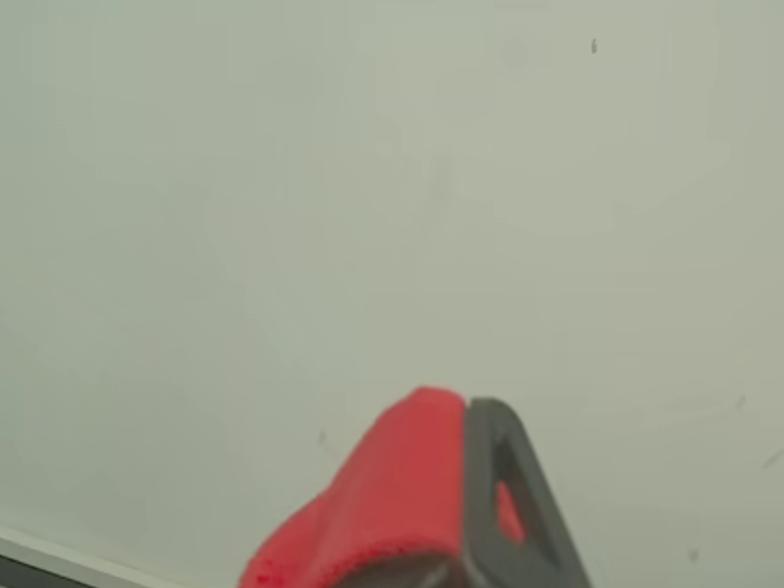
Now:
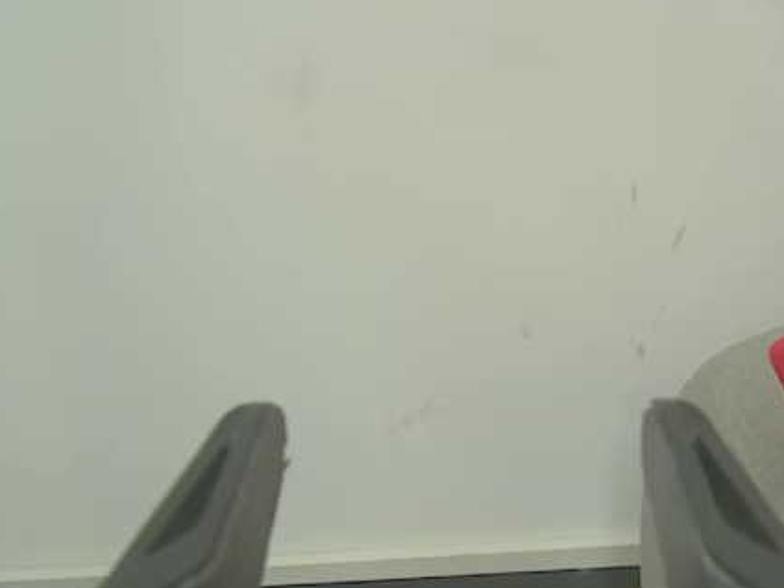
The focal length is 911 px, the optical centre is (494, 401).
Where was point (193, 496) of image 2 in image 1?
on the gripper
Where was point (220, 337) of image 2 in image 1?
[281, 392]
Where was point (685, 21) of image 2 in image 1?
out of view
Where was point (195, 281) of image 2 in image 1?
[273, 332]
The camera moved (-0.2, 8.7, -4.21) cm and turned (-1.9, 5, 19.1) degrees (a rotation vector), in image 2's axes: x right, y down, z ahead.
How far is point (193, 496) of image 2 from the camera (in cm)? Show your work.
In image 1: it moves with the camera, so can't triangulate
Depth ≈ 9.6 cm
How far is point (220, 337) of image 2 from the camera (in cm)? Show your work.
In image 1: (281, 392)
Lens distortion: small
With the camera's turn undone = (281, 392) rotated by (1.9, -5, -19.1) degrees = (201, 447)
Parallax in y = 447 − 337 = 110 px
Pixels from centre = 447 − 401 = 46 px
Depth = (focal length × move down − pixels from centre × move ahead) / parallax = (911 × 8.7 − 46 × (-4.21)) / 110 = (7925.7 − (-193.66)) / 110 = 8119.36 / 110 = 73.8 cm
